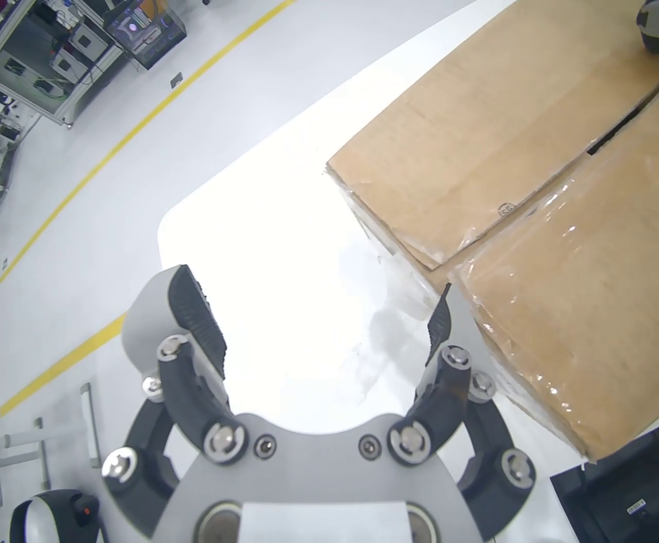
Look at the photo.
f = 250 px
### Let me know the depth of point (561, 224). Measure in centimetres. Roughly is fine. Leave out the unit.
13

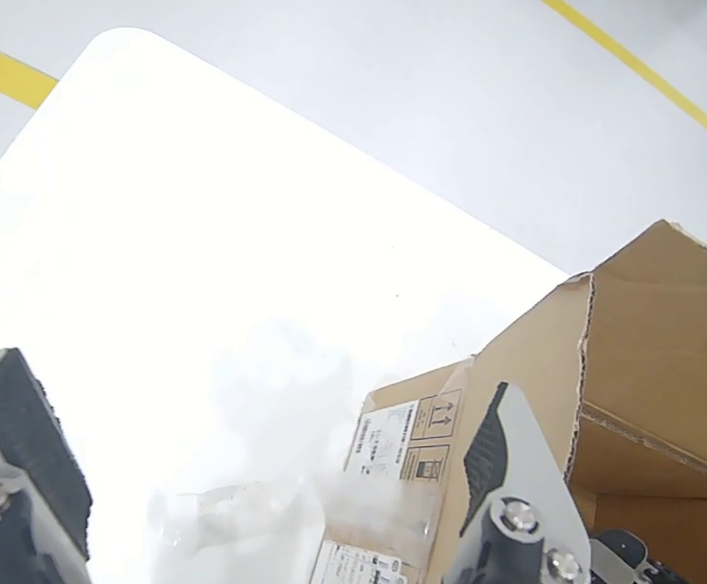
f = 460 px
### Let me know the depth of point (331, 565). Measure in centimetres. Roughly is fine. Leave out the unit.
33

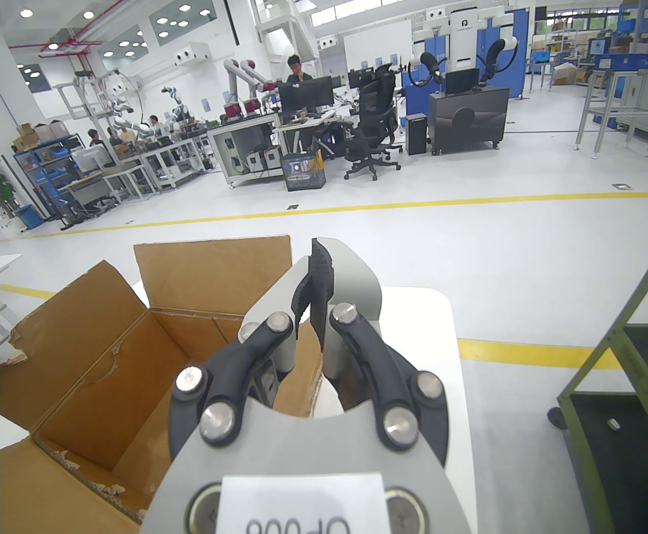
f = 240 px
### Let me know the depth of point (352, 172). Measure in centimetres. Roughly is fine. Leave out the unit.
308

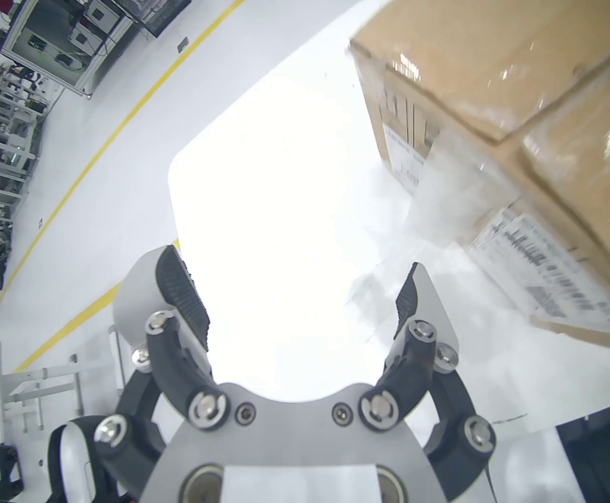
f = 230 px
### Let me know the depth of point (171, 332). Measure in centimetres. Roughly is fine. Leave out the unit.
8

